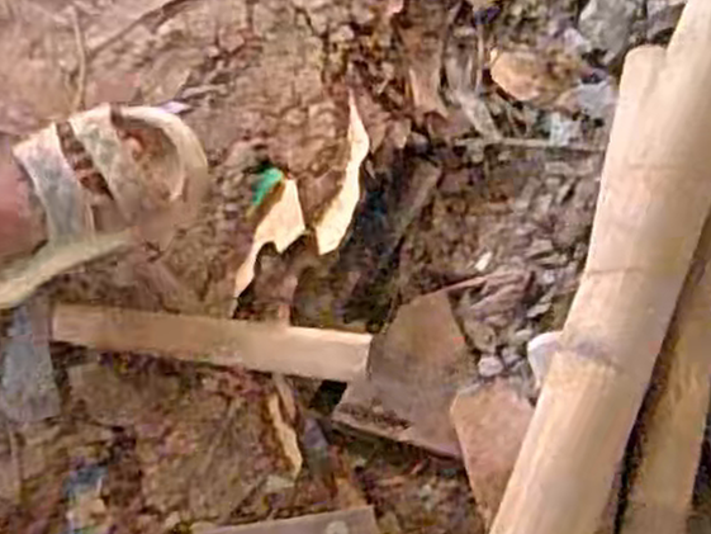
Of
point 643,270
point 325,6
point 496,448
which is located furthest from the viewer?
point 325,6

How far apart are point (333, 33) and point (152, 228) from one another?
0.855 feet

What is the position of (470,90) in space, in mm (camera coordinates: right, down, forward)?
(119, -179, 991)

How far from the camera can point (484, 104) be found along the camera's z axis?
0.986 meters

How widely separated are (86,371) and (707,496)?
22.26 inches

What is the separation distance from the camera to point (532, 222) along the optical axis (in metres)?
0.972

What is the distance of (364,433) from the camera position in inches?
36.21

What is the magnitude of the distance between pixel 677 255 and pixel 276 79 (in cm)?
43.3

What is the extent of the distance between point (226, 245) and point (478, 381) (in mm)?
266

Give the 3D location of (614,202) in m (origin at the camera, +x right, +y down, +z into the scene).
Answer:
(0.211, -0.053, 0.778)

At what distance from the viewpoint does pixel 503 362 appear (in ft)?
3.049

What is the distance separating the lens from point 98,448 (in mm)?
935

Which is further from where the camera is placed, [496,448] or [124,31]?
[124,31]

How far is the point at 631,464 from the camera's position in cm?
83.8

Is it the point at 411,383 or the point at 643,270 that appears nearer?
the point at 643,270

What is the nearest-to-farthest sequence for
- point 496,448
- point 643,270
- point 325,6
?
1. point 643,270
2. point 496,448
3. point 325,6

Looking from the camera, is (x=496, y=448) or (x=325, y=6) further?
(x=325, y=6)

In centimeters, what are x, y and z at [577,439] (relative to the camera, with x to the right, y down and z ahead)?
(17.5, 13.6, 75.7)

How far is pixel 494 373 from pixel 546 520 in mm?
198

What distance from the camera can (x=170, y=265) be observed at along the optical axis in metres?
0.953

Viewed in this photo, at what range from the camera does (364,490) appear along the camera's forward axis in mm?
910

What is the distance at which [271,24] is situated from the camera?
1.007m

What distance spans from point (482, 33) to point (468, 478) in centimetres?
45.1
